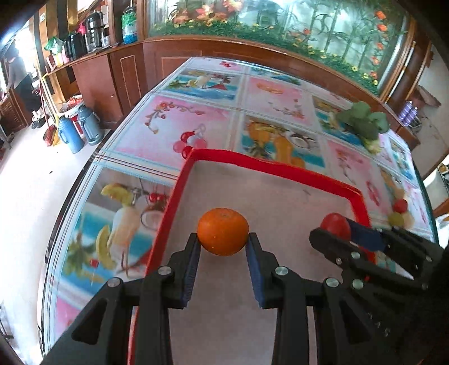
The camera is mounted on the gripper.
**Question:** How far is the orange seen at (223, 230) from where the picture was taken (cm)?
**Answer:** approx. 10.5 centimeters

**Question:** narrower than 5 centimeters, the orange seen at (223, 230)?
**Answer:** yes

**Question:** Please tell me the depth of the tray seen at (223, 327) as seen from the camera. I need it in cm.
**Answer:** approx. 10.4 centimeters

